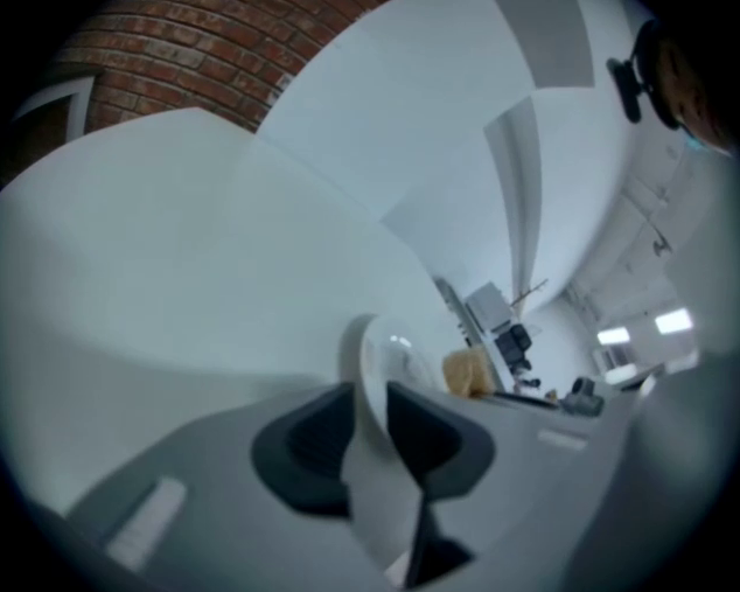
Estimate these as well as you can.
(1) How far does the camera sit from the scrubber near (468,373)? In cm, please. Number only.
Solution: 15
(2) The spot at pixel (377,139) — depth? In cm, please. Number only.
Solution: 33
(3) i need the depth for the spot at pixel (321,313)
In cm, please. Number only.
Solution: 15
